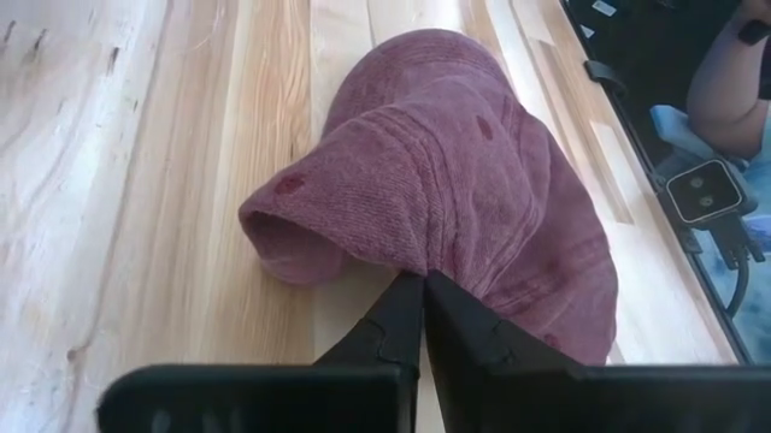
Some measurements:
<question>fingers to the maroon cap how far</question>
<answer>About 3.0cm</answer>
